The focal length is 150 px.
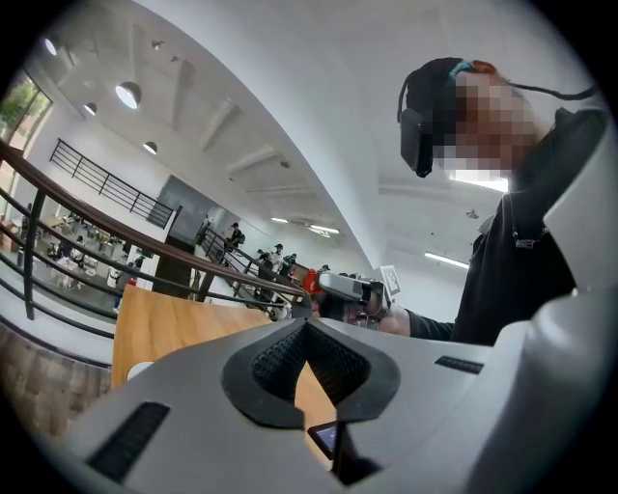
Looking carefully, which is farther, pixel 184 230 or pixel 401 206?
pixel 184 230

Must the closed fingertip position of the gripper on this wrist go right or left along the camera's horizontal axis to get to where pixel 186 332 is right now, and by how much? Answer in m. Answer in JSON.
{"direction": "left", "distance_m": 0.499}

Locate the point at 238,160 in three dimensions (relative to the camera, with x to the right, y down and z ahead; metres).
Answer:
(-2.198, -2.729, 3.873)

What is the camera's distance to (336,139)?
1358 mm

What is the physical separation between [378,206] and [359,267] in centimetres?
236.3

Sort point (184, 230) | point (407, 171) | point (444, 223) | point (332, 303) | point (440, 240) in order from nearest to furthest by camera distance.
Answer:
point (332, 303), point (407, 171), point (444, 223), point (440, 240), point (184, 230)

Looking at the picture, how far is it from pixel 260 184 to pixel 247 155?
1207 millimetres

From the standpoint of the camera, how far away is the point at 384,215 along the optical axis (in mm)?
3177

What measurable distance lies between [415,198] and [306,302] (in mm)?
2603

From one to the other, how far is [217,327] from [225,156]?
5138 millimetres

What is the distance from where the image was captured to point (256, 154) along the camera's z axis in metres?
3.37

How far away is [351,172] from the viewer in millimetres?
1731

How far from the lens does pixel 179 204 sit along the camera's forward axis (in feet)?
13.45

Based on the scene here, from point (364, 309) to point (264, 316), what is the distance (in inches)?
38.26

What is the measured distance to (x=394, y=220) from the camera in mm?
3133

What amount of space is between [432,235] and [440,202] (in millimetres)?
1119

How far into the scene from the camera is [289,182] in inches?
152.14

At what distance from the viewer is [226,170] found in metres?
4.60

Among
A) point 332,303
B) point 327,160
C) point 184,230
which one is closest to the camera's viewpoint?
point 332,303

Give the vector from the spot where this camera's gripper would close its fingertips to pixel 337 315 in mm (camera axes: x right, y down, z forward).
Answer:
(42, 64, 132)

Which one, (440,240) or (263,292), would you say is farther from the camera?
(440,240)

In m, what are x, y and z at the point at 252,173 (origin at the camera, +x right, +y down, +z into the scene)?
(-1.781, -2.381, 4.146)

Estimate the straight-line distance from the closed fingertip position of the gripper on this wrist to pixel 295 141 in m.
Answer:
1.25

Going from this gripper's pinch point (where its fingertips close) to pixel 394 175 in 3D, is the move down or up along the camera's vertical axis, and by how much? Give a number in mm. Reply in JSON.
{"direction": "up", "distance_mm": 1298}

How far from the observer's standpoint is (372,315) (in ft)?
0.73

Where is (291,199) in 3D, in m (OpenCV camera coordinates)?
(-0.591, -1.630, 4.661)

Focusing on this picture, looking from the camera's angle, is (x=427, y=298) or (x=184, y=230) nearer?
(x=427, y=298)
